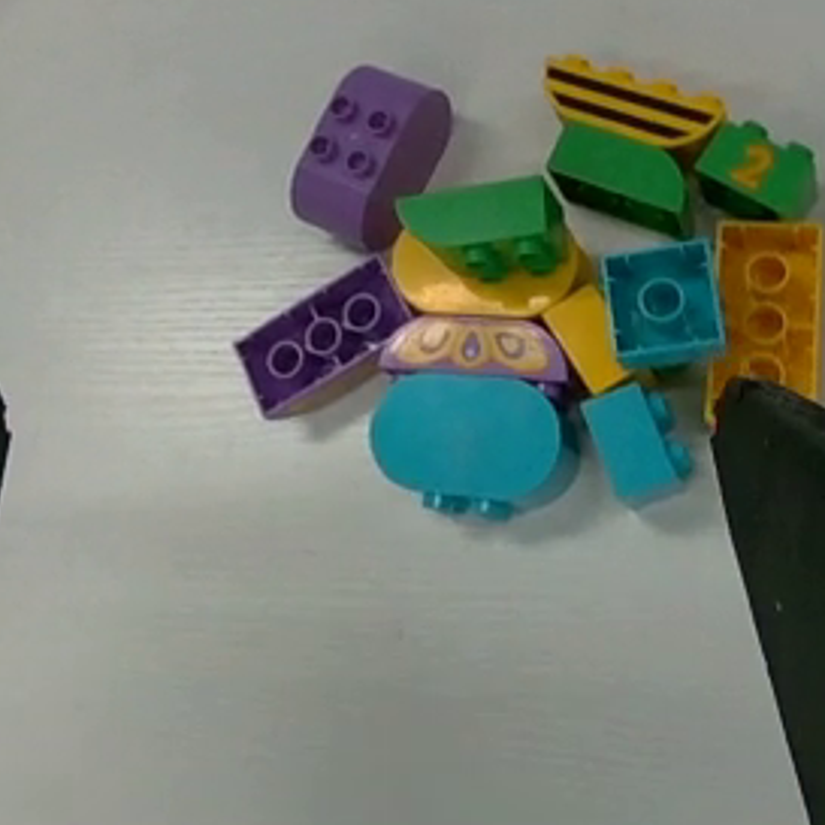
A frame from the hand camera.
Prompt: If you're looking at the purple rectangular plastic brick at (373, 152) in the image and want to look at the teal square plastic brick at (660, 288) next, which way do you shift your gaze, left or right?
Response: right

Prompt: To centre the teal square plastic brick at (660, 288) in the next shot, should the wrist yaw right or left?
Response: right

